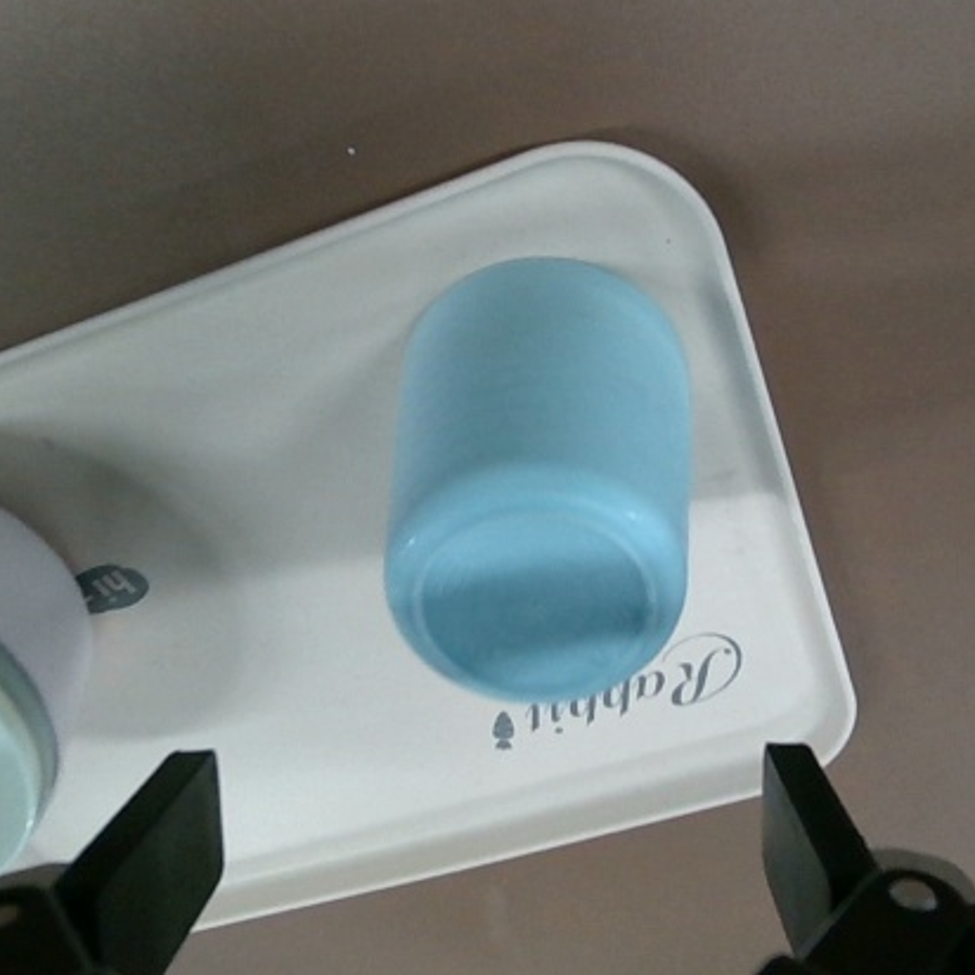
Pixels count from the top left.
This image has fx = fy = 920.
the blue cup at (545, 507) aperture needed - 6.0 cm.
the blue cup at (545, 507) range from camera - 15.9 cm.
